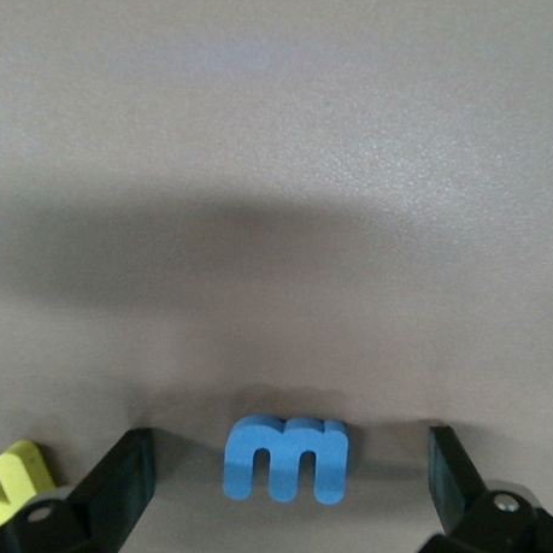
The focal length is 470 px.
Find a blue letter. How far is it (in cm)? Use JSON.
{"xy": [294, 437], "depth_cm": 13.3}
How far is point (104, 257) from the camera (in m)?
0.131
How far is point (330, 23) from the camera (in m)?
0.126
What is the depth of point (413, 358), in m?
0.140
